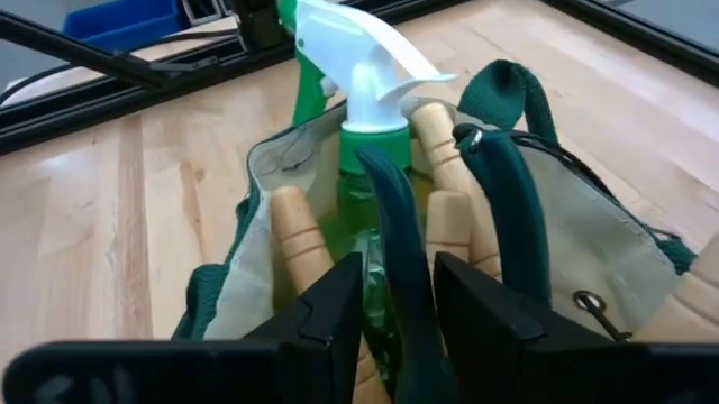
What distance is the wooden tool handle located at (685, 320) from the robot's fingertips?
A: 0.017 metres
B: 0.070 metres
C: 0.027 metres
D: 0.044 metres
B
